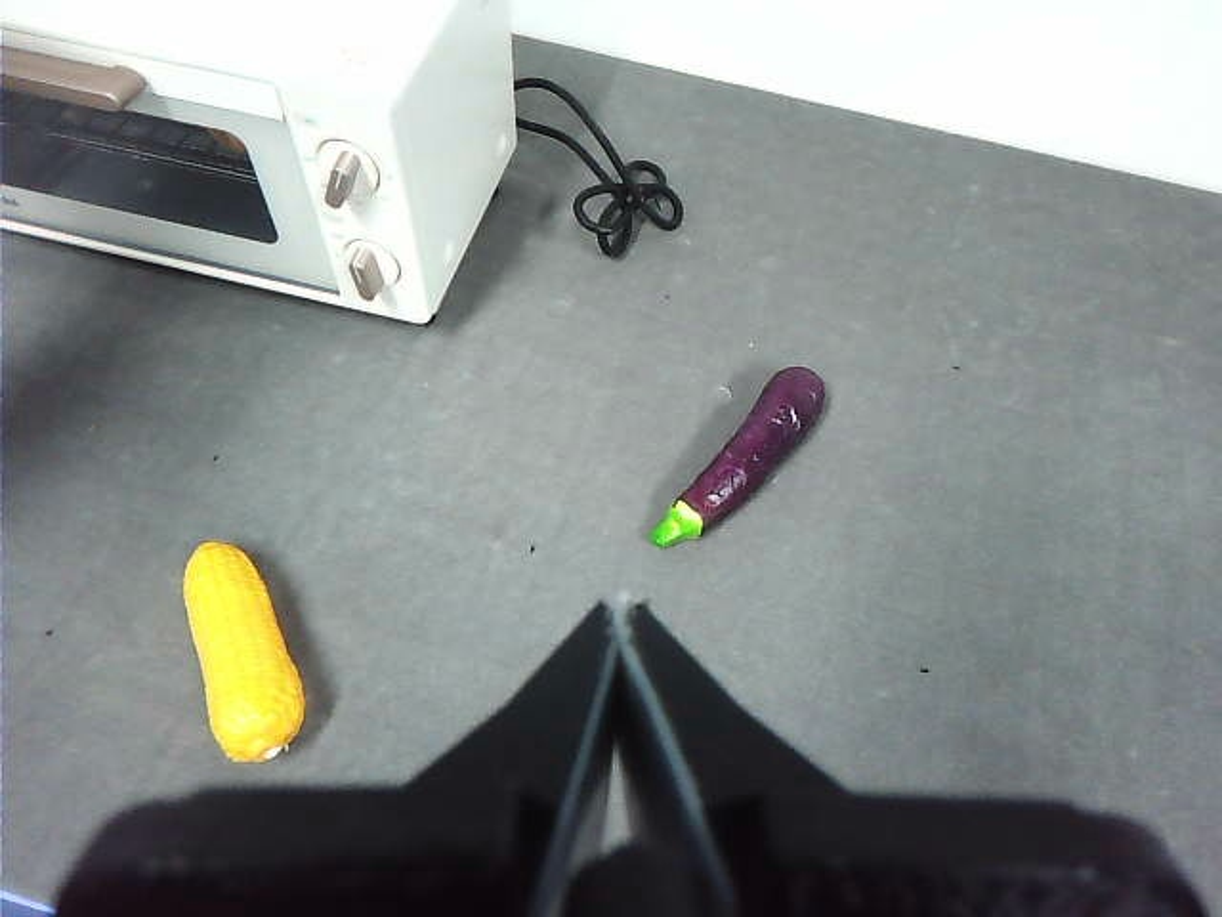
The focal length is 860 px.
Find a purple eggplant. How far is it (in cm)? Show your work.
Location: (751, 453)
Endpoints: (722, 448), (763, 480)
Apparent size = √((763 − 722)² + (480 − 448)²) = 52 px
Actual size ≈ 3.3 cm
Depth = focal length × actual size ÷ apparent size = 860 × 3.3 ÷ 52 = 54.6 cm
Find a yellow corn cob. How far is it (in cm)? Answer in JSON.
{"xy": [241, 650], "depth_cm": 45.4}
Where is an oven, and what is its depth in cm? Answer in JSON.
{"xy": [287, 77], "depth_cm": 45.6}
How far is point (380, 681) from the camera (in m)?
0.488
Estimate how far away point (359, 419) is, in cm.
58.5
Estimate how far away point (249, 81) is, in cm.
46.2
